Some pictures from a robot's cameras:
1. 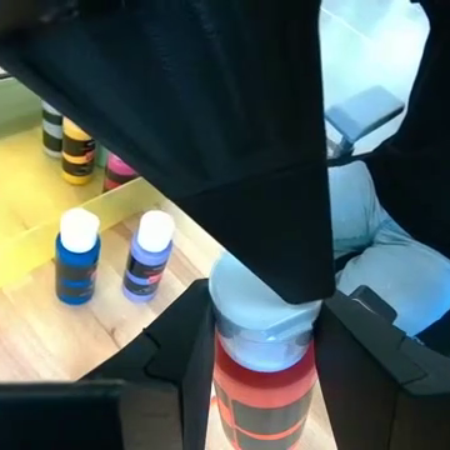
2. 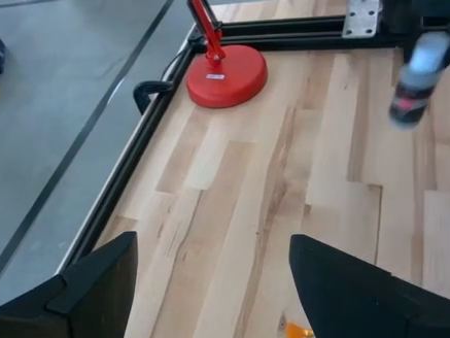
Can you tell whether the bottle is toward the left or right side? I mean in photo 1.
left

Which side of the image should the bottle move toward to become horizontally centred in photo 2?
left

